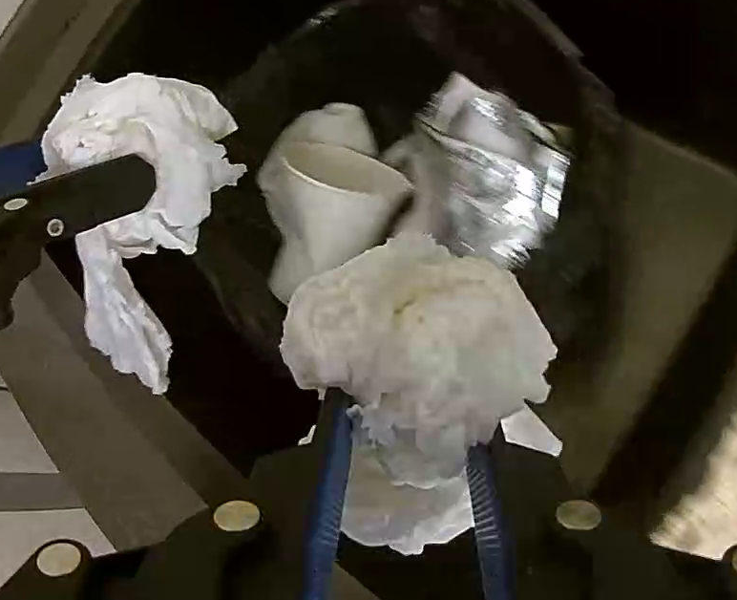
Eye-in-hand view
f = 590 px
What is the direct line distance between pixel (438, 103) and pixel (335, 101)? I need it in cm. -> 12.2 centimetres
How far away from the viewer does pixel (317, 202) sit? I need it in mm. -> 316 millimetres
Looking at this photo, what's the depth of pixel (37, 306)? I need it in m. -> 0.312 metres
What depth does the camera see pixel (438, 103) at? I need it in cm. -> 28.8 centimetres
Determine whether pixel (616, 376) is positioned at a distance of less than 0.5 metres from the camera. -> yes
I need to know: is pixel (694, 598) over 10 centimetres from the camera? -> no
